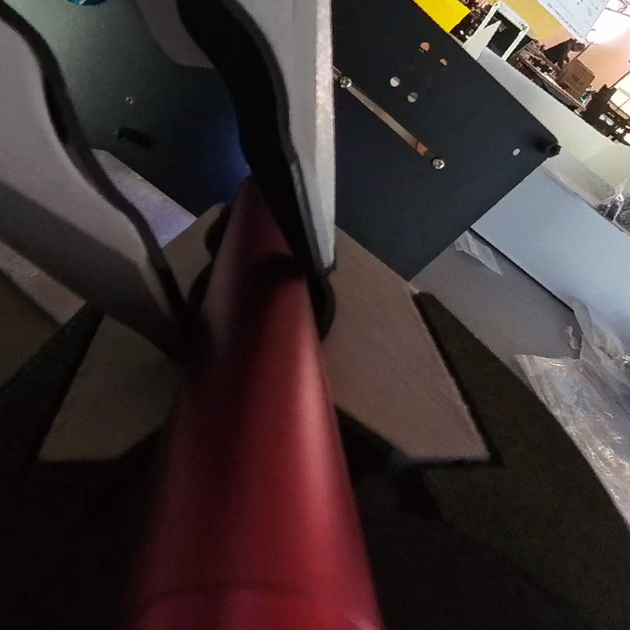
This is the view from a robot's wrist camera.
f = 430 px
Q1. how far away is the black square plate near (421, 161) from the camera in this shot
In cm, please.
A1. 19.2 cm

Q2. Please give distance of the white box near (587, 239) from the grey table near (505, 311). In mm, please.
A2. 133 mm

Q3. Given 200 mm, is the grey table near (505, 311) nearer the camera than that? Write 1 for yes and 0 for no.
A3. 0

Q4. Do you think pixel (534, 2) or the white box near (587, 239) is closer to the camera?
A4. the white box near (587, 239)

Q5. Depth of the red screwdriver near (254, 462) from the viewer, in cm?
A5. 5.2 cm

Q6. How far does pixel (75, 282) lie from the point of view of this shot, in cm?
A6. 5.9 cm

